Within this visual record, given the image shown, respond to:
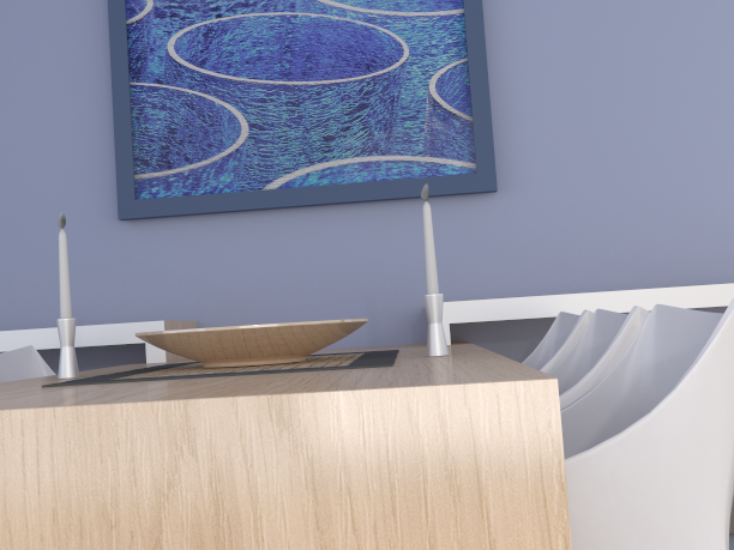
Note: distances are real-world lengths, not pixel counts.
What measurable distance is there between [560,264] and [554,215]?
0.16 meters

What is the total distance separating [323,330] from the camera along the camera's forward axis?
82.3 inches

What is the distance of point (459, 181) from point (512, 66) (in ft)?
1.43

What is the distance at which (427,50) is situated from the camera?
137 inches

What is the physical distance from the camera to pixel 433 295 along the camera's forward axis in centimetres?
213

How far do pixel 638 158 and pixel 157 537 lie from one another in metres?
2.66

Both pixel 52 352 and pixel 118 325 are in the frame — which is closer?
pixel 118 325

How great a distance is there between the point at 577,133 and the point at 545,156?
13 centimetres

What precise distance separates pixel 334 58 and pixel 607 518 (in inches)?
95.9

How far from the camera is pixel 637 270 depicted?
3482mm

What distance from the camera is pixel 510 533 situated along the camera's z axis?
1.16 metres

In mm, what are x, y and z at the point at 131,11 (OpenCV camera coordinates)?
(-797, -894, 3532)

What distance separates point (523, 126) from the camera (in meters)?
3.52

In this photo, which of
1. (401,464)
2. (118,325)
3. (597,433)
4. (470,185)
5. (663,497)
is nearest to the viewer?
(401,464)

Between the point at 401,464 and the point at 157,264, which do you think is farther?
the point at 157,264

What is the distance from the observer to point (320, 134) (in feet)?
11.4

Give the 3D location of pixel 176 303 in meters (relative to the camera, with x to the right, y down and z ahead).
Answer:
(-0.64, 0.10, 3.55)

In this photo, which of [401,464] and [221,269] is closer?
[401,464]

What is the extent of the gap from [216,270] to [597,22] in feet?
4.93

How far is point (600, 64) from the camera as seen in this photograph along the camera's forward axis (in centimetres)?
352

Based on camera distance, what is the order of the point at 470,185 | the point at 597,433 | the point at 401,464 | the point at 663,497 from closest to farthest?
the point at 401,464
the point at 663,497
the point at 597,433
the point at 470,185

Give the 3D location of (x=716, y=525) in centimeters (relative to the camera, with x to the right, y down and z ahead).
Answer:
(42, 30, 131)

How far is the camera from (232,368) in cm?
210
